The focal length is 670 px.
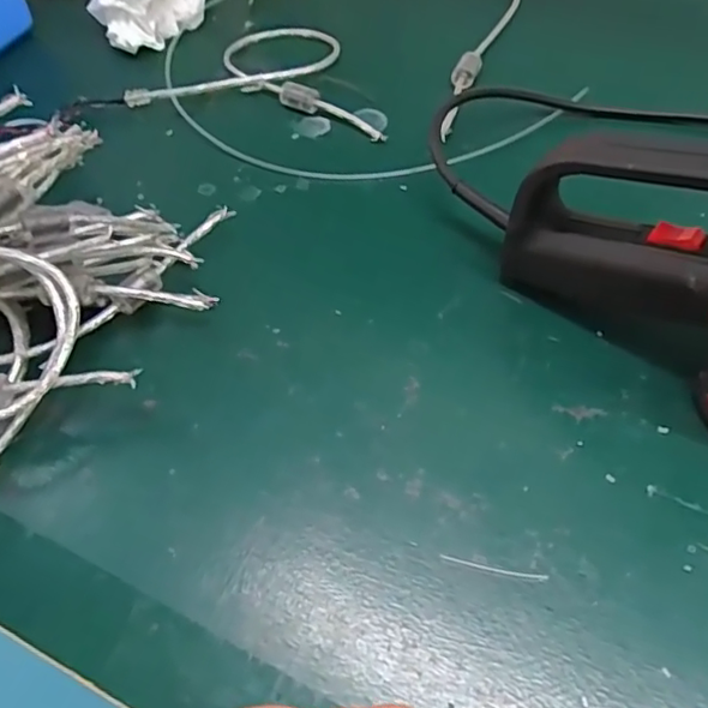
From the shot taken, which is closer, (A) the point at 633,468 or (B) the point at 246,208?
(A) the point at 633,468

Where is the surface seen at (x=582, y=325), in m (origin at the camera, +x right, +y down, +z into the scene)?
(0.121, -0.015, 0.354)

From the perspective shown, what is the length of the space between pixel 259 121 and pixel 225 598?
31.9 centimetres

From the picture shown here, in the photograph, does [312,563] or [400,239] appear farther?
[400,239]

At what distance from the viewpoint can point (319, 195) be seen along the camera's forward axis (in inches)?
16.68

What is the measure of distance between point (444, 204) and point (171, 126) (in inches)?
7.92

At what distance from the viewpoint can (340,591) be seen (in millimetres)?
283

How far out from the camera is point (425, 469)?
31.5 cm

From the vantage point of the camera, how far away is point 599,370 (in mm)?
339

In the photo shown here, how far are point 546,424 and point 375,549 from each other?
10.4 centimetres

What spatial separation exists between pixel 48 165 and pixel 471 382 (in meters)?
0.245

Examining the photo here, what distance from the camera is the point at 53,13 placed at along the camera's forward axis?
1.874 ft

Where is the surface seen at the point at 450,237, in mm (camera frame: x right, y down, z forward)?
(57, -69, 395)

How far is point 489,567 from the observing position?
0.944ft

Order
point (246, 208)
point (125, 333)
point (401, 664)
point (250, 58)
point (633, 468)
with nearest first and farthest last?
point (401, 664) < point (633, 468) < point (125, 333) < point (246, 208) < point (250, 58)

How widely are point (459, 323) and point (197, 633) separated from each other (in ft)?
0.651

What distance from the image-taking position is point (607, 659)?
0.266 m

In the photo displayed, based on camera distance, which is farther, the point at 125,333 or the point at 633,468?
the point at 125,333

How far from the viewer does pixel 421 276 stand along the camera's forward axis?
381 millimetres

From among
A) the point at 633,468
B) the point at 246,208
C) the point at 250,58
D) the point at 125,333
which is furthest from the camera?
the point at 250,58

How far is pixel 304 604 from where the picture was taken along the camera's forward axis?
279mm

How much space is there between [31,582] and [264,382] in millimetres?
138

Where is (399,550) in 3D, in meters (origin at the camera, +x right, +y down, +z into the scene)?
(0.020, 0.086, 0.294)
